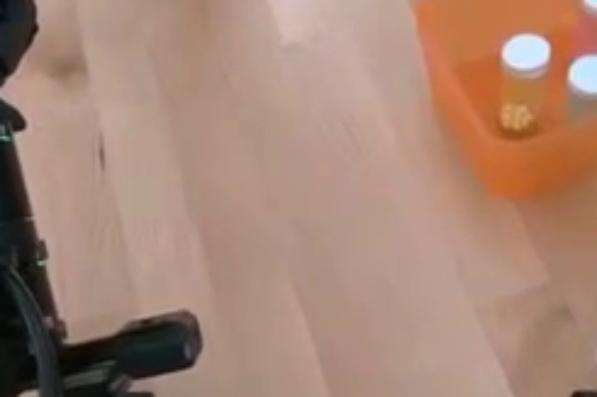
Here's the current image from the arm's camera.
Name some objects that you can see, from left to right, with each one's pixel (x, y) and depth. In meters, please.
- white round cap bottle: [522, 54]; 0.457 m
- small bottle with white cap: [525, 57]; 0.455 m

